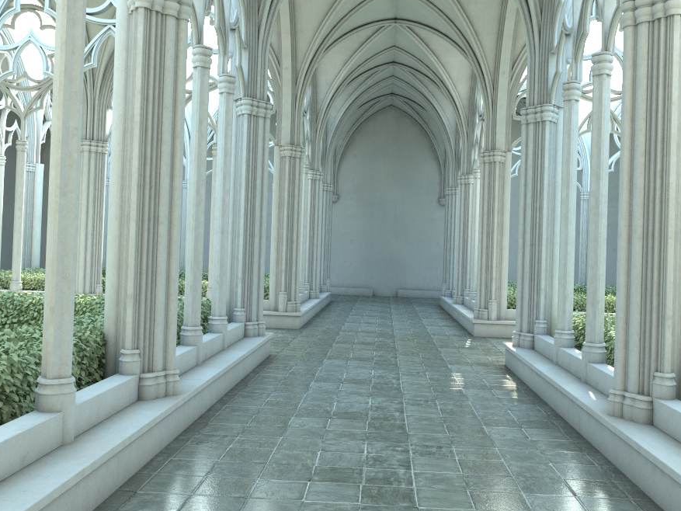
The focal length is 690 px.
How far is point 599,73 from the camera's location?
25.2 feet

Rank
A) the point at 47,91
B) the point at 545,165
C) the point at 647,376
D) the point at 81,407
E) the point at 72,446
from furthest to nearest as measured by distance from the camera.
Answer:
1. the point at 47,91
2. the point at 545,165
3. the point at 647,376
4. the point at 81,407
5. the point at 72,446

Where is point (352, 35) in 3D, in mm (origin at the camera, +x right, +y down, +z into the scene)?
(304, -5382, 16731)

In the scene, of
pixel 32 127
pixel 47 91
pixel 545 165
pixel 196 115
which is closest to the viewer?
pixel 196 115

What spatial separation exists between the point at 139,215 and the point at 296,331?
8.98 m

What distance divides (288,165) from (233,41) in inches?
221

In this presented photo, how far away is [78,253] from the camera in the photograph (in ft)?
51.5

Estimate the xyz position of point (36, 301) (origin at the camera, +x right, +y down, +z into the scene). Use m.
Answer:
(-4.44, 0.67, 10.08)

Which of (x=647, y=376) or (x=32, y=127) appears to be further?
(x=32, y=127)

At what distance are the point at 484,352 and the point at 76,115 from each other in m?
9.39

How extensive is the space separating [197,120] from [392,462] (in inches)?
176

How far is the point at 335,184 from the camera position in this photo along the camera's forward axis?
2804 cm

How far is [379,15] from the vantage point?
16.9 m

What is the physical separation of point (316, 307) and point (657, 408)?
13736mm

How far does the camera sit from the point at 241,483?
5.09 meters

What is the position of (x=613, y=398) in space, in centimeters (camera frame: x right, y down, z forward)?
(241, 127, 610)

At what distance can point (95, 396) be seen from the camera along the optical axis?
5188mm

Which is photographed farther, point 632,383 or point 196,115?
point 196,115

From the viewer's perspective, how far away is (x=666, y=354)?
577 cm

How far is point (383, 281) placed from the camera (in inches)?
1104

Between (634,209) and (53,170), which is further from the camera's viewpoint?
(634,209)

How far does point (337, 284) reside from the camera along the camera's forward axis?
2818cm

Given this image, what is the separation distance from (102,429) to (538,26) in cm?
869
